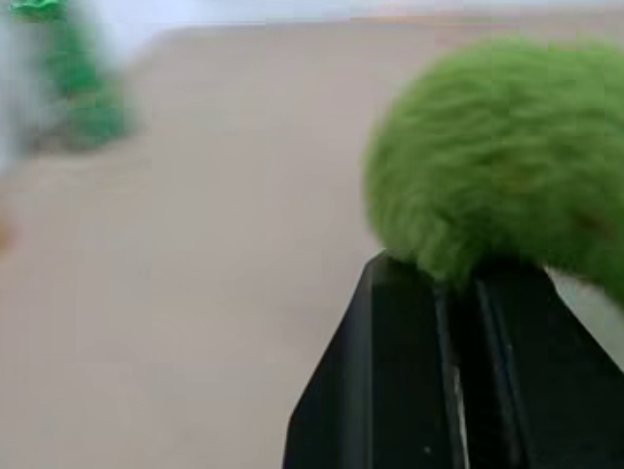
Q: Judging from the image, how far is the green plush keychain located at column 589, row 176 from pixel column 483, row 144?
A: 1.2 centimeters.
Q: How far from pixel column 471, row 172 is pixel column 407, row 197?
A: 0.8 centimeters.
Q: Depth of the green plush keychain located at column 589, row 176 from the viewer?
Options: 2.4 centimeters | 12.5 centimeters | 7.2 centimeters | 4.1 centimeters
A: 7.2 centimeters
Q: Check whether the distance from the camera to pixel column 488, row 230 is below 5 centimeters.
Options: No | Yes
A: No
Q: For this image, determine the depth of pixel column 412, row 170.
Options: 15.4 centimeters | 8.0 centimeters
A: 8.0 centimeters
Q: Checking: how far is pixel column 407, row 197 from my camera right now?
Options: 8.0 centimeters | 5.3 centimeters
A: 8.0 centimeters
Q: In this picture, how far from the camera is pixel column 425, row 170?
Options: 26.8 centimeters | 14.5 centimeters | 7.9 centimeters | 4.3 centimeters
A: 7.9 centimeters
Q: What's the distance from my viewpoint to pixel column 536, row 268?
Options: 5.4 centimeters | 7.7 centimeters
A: 7.7 centimeters
